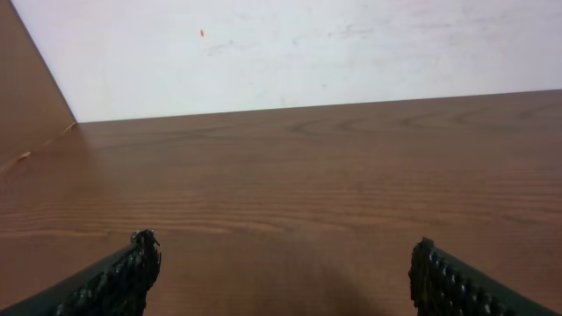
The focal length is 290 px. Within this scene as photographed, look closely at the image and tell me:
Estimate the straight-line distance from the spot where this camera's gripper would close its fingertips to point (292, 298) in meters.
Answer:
0.184

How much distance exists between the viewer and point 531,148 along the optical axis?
0.410 meters

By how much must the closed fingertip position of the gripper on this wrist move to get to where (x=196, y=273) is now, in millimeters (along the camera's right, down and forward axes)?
(-86, 83, 191)

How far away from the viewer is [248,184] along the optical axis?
0.401 m

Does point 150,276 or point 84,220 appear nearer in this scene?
point 150,276

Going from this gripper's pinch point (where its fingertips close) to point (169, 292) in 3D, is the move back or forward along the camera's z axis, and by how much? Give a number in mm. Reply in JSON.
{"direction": "forward", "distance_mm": 176}

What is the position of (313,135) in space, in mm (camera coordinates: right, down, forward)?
(52, -39, 502)

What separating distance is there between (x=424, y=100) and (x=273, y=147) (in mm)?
337

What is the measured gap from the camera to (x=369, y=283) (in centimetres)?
26.0

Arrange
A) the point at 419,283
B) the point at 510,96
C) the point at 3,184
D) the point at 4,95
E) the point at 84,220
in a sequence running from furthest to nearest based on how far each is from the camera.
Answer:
the point at 510,96 > the point at 4,95 > the point at 3,184 > the point at 84,220 > the point at 419,283

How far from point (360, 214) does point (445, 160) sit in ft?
0.561

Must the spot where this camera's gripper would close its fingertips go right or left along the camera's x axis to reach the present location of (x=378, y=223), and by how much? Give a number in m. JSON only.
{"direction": "right", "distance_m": 0.108}

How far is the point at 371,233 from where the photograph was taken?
308 mm

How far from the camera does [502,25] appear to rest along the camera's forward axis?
1.694ft

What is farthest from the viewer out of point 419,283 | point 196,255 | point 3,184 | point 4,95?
point 4,95

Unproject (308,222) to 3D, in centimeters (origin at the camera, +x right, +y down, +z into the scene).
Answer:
(2.9, 7.5, 33.0)

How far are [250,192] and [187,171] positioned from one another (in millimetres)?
124

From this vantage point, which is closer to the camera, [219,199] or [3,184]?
[219,199]

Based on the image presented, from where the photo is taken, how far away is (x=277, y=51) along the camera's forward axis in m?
0.555

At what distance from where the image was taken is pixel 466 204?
32.9cm

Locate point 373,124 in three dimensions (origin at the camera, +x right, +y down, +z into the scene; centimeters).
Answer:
(16.5, -6.1, 51.9)

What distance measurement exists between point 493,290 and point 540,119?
570 millimetres

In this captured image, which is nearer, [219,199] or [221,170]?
[219,199]

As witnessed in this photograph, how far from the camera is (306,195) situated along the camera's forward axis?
0.371 meters

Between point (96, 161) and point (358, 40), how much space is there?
527 millimetres

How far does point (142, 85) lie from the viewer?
1.977 feet

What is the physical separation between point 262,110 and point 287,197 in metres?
0.299
